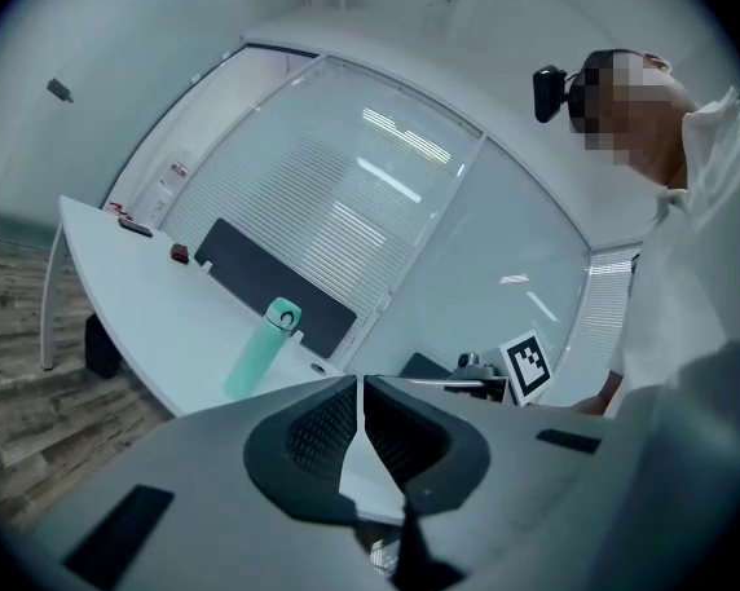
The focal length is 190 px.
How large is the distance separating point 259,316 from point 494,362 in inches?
34.05

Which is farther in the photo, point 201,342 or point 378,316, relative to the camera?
point 378,316

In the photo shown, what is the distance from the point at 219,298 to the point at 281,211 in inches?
18.79

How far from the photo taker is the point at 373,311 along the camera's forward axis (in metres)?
0.873

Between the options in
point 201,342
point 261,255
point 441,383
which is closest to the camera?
point 441,383

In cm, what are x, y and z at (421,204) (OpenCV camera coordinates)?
(25.8, -44.9, 89.9)

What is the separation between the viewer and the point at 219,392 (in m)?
0.309

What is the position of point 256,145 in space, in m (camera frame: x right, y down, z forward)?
(-0.609, -0.806, 0.789)

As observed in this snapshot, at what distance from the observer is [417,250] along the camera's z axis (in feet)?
2.937

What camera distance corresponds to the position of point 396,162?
884 millimetres

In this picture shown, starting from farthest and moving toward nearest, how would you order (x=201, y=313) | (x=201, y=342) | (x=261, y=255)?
(x=261, y=255) > (x=201, y=313) > (x=201, y=342)

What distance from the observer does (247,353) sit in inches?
13.02

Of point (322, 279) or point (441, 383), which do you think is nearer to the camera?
point (441, 383)

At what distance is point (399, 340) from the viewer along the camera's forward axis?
0.892 metres

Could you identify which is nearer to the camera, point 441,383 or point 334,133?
point 441,383

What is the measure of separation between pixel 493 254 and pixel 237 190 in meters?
1.381

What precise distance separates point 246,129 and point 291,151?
0.363 meters

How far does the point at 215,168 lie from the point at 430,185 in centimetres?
117.1

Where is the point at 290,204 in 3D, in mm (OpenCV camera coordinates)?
(-375, -426, 824)

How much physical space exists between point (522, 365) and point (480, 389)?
5.1 centimetres

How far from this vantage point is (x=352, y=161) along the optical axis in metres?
0.856

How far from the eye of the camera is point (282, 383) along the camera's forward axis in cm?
49.1

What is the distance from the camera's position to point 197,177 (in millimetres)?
746
